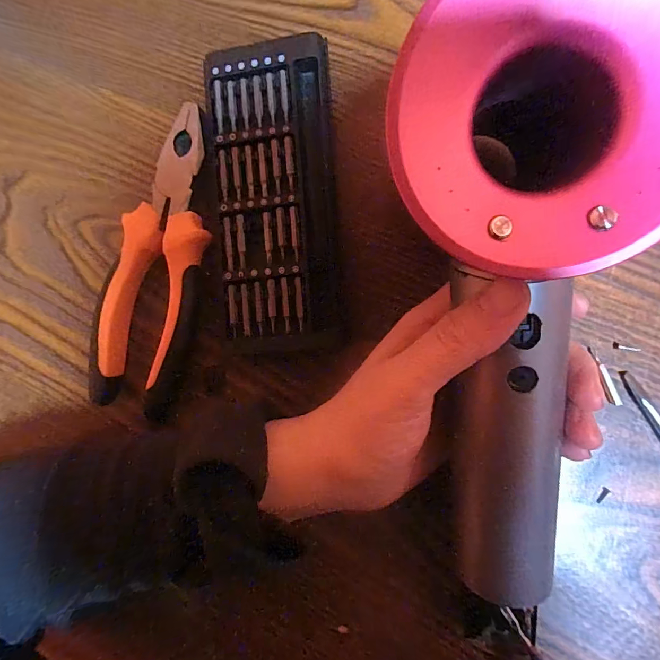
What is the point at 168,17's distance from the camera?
0.698 ft

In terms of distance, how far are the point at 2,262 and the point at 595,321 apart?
0.322 metres

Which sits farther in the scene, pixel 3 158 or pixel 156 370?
pixel 3 158

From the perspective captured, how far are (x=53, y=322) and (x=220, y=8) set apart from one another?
0.198 meters

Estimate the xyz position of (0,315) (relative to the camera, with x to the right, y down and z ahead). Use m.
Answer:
(-0.190, -0.008, 0.220)

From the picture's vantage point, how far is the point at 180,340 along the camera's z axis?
0.638 ft

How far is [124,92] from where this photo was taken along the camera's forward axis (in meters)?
0.215

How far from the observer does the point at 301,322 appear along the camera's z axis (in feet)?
0.611

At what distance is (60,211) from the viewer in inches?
8.57

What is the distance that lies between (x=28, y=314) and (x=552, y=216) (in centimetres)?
26.0

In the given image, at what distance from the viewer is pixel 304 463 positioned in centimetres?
14.6

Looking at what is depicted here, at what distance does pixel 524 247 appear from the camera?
0.324 ft

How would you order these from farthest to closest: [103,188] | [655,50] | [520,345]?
[103,188], [520,345], [655,50]

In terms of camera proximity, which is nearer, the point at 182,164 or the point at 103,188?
the point at 182,164

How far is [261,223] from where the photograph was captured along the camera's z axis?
19.0 cm

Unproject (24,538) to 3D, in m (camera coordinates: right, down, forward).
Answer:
(-0.134, 0.091, 0.167)

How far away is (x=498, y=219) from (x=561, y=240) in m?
0.016

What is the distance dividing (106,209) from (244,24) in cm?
12.6

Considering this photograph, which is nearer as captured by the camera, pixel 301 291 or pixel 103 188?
pixel 301 291

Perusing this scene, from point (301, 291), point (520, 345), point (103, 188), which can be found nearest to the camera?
point (520, 345)

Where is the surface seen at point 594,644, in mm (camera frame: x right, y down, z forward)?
(123, 146, 178)

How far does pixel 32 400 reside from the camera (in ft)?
0.716

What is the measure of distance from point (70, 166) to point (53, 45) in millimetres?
73
